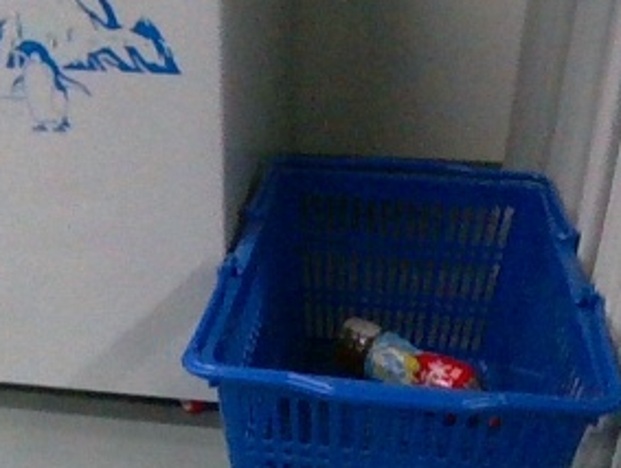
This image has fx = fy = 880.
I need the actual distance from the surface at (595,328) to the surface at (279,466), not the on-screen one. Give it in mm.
They're about 286 millimetres apart.
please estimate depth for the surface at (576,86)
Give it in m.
Roughly 0.910 metres.
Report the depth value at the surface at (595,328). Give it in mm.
Maybe 718 millimetres.
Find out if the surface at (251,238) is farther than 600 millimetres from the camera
yes
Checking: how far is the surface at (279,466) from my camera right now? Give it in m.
0.740 metres.
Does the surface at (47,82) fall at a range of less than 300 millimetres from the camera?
no
